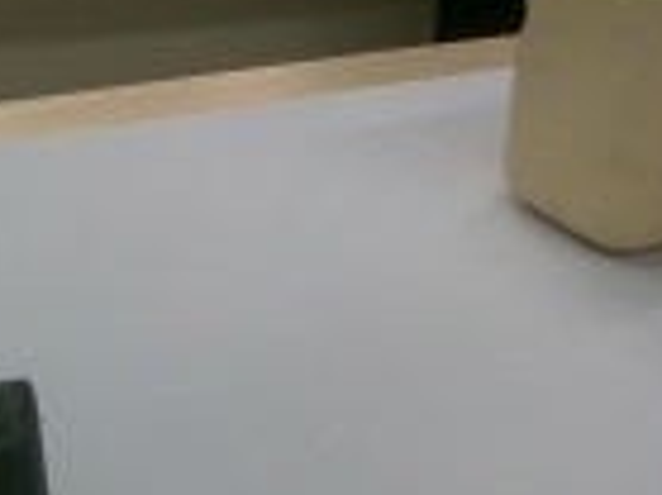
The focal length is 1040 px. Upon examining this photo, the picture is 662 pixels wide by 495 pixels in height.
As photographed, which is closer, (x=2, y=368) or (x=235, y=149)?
(x=2, y=368)

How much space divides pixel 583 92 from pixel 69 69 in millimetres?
1362

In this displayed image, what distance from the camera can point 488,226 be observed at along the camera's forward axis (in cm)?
42.4

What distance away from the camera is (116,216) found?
0.413 metres

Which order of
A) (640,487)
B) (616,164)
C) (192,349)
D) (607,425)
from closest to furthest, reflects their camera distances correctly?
(640,487), (607,425), (192,349), (616,164)

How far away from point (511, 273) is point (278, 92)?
0.830ft

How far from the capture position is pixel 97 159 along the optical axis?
1.509 feet

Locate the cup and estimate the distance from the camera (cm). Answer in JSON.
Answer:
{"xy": [650, 83], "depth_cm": 37.2}

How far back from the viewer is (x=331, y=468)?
0.936 ft

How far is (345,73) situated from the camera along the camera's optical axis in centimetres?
64.7

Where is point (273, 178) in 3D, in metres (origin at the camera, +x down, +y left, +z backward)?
(-0.029, 0.023, -0.455)

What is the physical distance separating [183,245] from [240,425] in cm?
11.3

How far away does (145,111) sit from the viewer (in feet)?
1.836

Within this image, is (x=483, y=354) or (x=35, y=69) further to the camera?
(x=35, y=69)

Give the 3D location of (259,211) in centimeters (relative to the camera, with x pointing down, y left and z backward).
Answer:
(-1.3, 2.7, -42.4)

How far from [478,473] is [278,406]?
6.4cm

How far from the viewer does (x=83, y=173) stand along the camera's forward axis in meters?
0.446

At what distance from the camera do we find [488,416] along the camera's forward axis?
0.310 m
